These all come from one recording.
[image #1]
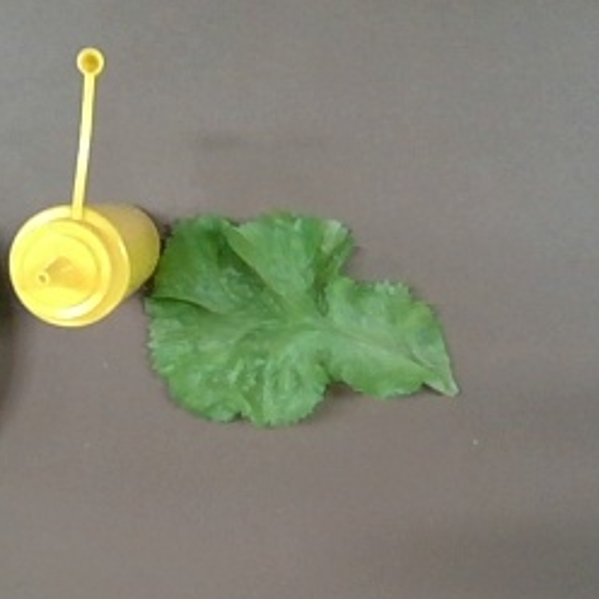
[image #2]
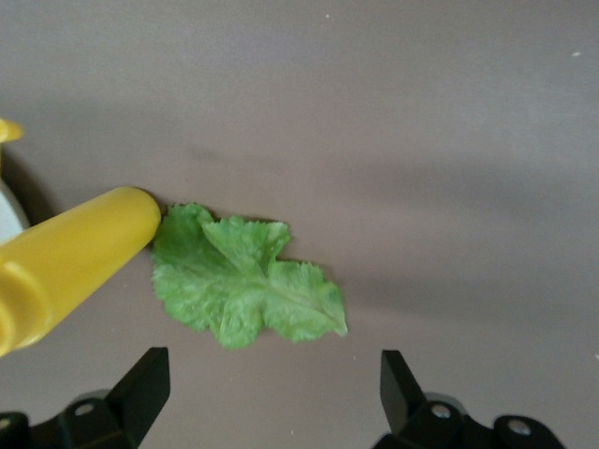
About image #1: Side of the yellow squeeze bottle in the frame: left.
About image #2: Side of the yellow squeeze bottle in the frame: left.
